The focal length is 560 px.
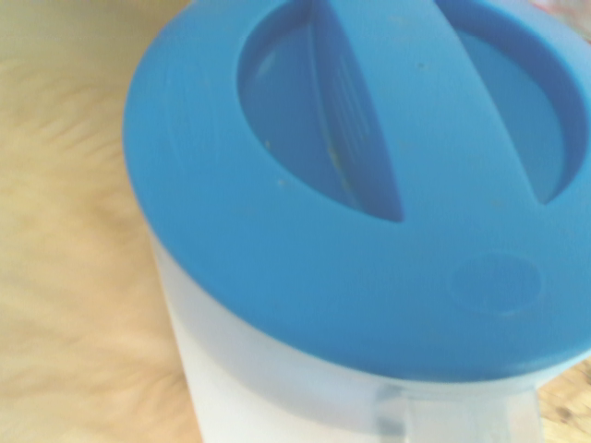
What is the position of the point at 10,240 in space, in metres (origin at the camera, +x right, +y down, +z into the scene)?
(-0.161, 0.014, 0.318)

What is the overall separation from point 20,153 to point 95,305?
9.7 centimetres

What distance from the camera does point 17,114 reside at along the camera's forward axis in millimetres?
326

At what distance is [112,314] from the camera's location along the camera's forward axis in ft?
1.070

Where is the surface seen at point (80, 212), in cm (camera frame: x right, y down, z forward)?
(-12.6, -0.2, 32.8)

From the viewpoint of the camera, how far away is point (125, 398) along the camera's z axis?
0.321 m

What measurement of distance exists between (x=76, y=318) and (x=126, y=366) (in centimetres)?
4.0

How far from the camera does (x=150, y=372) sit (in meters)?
0.326

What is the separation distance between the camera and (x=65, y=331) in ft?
1.050

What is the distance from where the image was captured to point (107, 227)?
0.330 m

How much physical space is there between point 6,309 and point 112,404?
0.079 metres

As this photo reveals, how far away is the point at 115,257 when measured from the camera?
0.330 m

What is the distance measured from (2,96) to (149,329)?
159 millimetres

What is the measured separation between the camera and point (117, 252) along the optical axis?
1.083ft

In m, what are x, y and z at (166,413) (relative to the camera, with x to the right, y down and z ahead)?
(-0.075, 0.113, 0.323)

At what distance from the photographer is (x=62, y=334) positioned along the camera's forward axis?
0.320 metres

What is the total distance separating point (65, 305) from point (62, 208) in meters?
0.056

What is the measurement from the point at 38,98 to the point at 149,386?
0.180 meters
